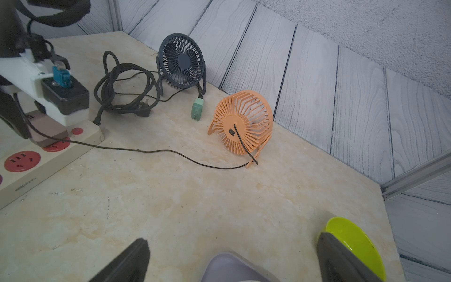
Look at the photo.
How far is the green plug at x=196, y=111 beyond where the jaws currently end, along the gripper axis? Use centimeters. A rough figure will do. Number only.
35
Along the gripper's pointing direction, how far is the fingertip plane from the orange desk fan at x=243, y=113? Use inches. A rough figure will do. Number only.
11
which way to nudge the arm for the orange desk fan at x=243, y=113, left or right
right
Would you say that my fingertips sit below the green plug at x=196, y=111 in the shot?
yes
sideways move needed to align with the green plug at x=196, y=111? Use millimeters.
79 left
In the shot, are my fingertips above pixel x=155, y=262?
yes
